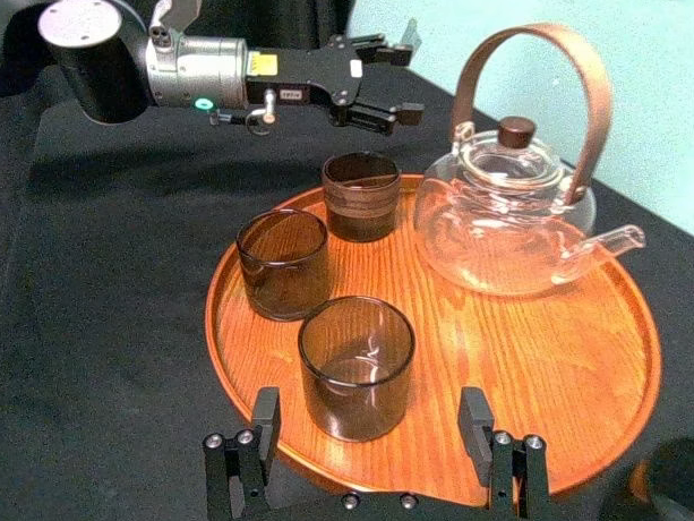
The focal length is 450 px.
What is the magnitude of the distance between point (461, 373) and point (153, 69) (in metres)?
0.328

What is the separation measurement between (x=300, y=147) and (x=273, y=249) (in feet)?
0.806

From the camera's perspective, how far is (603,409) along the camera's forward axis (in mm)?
274

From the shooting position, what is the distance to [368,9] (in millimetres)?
907

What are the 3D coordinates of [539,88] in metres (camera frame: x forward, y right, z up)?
(0.558, 0.243, 0.216)

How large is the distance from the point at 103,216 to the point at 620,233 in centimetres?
46.3

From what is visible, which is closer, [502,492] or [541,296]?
[502,492]

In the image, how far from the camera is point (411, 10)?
2.525 feet

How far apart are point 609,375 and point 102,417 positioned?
0.333 metres

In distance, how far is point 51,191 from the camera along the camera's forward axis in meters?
0.501

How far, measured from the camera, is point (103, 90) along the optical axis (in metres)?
0.356

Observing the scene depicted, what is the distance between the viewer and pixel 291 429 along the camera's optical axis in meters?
0.269

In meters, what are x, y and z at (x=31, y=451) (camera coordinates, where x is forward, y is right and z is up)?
(0.267, -0.189, -0.115)

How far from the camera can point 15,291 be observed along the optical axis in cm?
37.6

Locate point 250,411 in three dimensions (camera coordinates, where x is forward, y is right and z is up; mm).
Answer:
(263, -57, -90)

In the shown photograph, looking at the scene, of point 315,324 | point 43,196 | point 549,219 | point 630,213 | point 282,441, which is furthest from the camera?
point 43,196

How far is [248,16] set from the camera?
3.135 ft

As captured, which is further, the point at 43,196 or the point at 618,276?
the point at 43,196

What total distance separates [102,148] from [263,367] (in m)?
0.438

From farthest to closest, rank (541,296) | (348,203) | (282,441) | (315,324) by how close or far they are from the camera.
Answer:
(348,203) > (541,296) > (315,324) > (282,441)

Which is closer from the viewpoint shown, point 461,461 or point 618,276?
point 461,461

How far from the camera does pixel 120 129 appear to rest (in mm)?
629

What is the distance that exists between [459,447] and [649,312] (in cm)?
20.1
